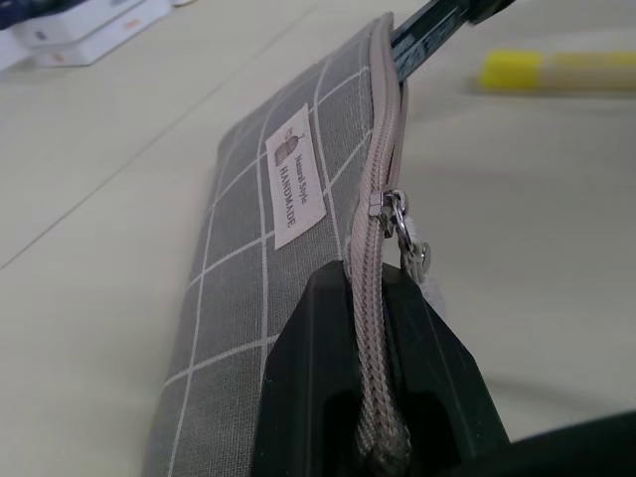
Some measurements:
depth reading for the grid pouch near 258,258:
0.14 m
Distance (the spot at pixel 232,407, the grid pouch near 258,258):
0.05 m
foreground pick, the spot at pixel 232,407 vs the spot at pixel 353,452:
the spot at pixel 353,452
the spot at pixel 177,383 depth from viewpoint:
0.14 m
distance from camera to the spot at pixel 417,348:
0.06 m
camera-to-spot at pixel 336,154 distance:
0.13 m
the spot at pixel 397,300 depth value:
0.07 m
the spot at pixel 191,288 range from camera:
0.18 m
